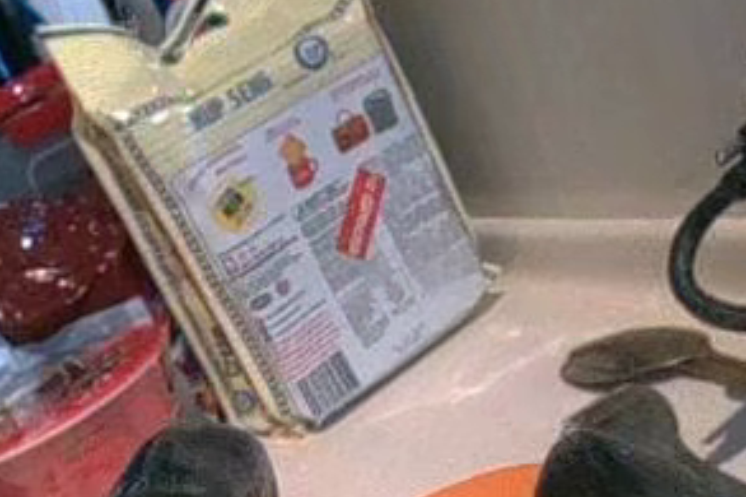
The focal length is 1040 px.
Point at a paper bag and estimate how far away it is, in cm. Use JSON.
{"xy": [271, 202], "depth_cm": 48.0}
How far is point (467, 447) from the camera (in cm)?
43.2
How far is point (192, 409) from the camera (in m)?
0.525
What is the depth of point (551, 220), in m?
0.526
